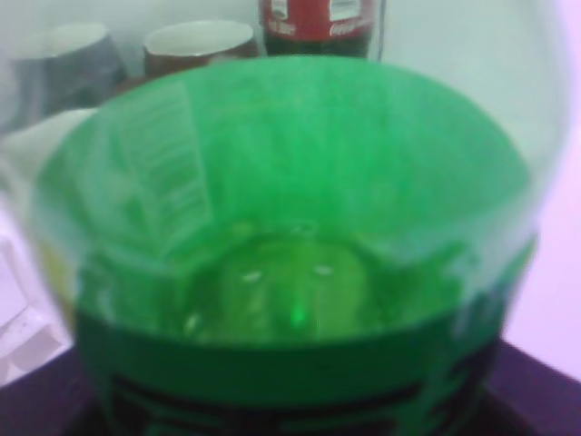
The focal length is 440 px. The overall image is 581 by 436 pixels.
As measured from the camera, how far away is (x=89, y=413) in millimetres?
60

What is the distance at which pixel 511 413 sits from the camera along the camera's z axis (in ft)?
0.189

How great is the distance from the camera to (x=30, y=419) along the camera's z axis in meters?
0.059

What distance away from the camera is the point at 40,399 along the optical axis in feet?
0.211

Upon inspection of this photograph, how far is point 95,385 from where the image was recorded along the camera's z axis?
6.8cm

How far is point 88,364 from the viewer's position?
2.97 inches

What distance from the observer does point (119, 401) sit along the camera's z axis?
67 mm

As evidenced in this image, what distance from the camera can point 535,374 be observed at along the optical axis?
0.226 feet

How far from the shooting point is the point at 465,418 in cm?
6.3
